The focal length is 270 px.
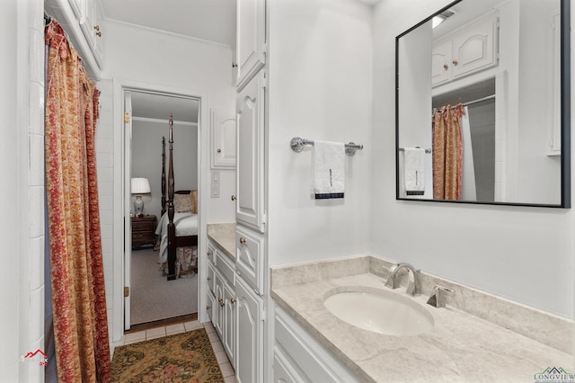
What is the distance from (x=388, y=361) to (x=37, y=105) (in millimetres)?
1375

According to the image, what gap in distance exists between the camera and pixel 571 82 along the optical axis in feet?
2.52

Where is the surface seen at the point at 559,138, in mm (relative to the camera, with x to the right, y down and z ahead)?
(790, -153, 791)

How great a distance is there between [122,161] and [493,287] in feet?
8.35

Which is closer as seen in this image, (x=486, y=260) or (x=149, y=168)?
(x=486, y=260)

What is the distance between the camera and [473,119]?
1.01 m

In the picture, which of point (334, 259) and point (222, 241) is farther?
point (222, 241)

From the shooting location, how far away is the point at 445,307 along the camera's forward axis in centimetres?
103

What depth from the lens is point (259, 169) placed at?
1.26 m

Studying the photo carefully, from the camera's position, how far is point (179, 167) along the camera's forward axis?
5.88 metres

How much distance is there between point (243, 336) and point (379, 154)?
4.04 feet

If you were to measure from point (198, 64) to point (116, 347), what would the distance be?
255 centimetres

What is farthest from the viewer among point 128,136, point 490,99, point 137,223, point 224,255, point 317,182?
point 137,223

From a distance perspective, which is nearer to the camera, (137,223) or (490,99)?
(490,99)

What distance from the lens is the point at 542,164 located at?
826mm

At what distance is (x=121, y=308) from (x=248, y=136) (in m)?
1.93

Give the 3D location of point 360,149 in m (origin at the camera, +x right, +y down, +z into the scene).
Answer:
(0.38, -0.22, 1.43)

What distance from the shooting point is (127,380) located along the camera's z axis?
1.83m

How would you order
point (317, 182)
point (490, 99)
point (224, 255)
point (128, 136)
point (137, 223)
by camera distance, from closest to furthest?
point (490, 99) → point (317, 182) → point (224, 255) → point (128, 136) → point (137, 223)

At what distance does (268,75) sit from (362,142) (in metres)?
0.59

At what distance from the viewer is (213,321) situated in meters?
2.38

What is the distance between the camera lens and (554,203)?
796 millimetres

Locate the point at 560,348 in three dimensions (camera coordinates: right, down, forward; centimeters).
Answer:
(77, 44, 77)
